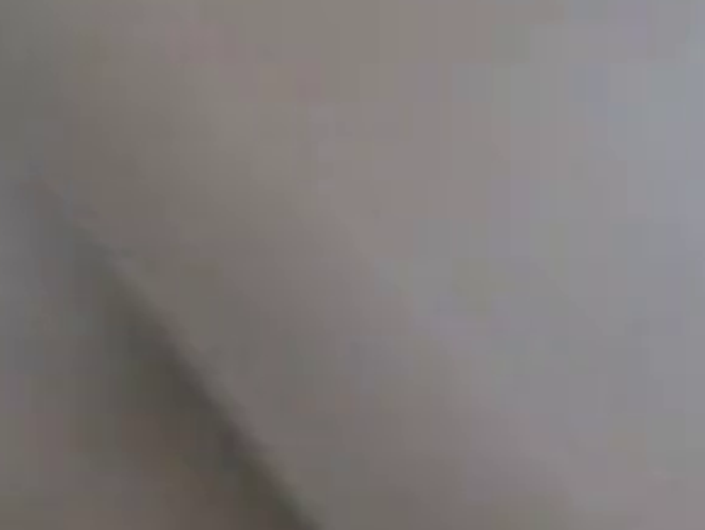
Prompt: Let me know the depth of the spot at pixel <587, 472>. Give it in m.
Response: 0.585

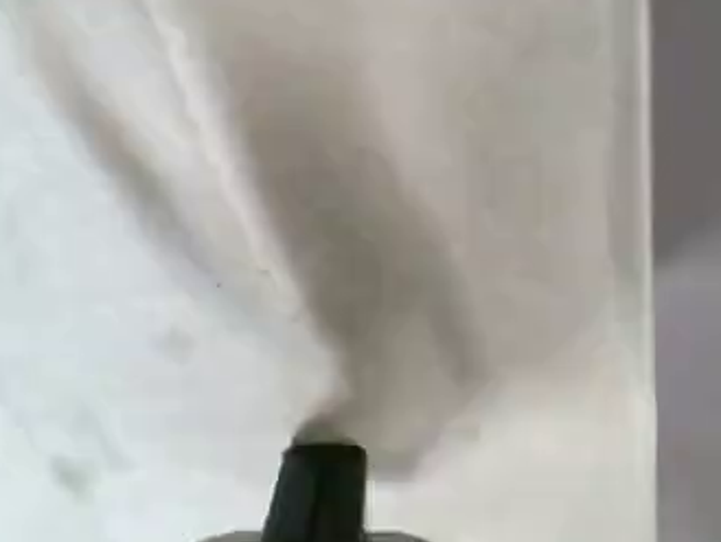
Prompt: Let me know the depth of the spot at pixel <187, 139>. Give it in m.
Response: 0.203

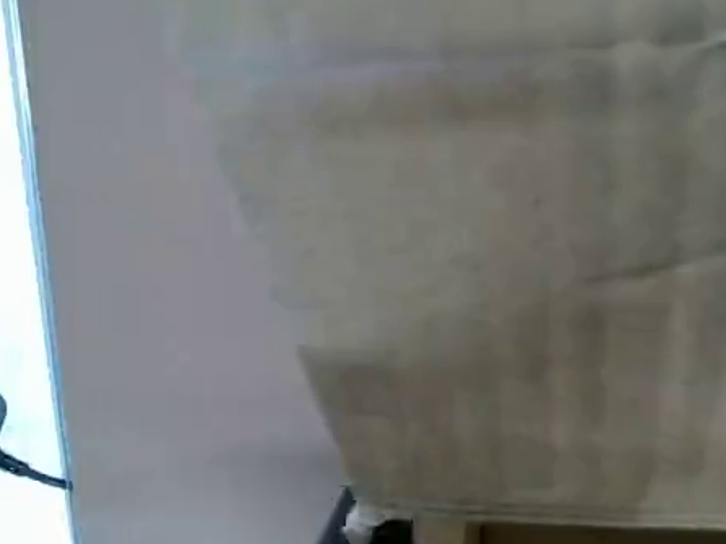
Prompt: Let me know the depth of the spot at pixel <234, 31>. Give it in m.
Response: 0.080

